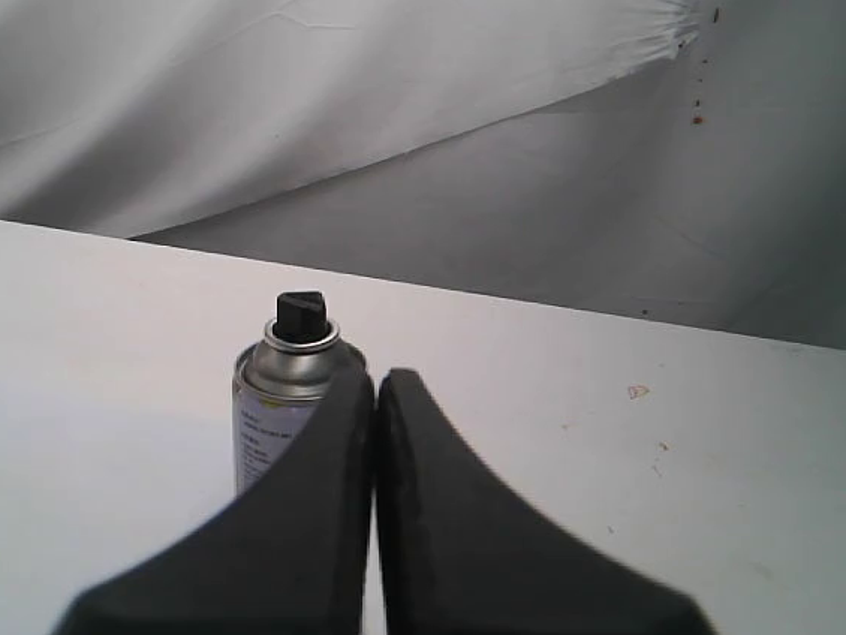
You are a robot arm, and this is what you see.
To grasp the black nozzle, what opening width is needed? Answer: 0.021 m
Quick one: depth of the spray can? Answer: 0.287 m
Give me the range from the camera to the black nozzle. Answer: 0.310 m
